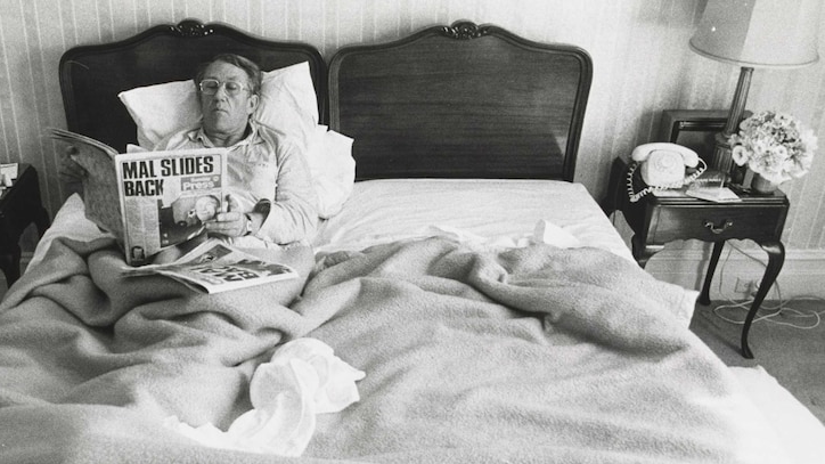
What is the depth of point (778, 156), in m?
2.428
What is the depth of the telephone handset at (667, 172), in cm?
249.0
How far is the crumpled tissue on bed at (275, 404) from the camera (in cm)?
150.6
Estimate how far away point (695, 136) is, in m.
2.641
